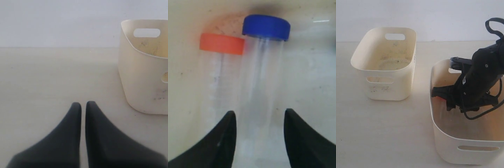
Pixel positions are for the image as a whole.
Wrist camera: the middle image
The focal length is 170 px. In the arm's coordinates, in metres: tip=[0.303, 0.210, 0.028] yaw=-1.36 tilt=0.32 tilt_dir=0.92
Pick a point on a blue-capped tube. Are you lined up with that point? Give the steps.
Blue-capped tube: pixel (264, 70)
Where the gripper would land: (264, 112)
Gap right in the picture ≈ -0.001 m
Gap up in the picture ≈ 0.034 m
Picture right, in the arm's axes = (cos(yaw), sin(yaw)) = (cos(-1.36), sin(-1.36)) = (0.209, -0.978)
Picture up, in the arm's axes = (-sin(yaw), cos(yaw)) = (0.978, 0.209)
Move = gap right · picture right + gap up · picture up = -0.001 · (0.209, -0.978) + 0.034 · (0.978, 0.209) = (0.033, 0.008) m
Goal = tip + move = (0.303, 0.210) + (0.033, 0.008) = (0.336, 0.218) m
Length of the move = √(0.033² + 0.008²) = 0.034 m
Lined up (within 0.02 m)? 0.034 ≥ 0.02, so no
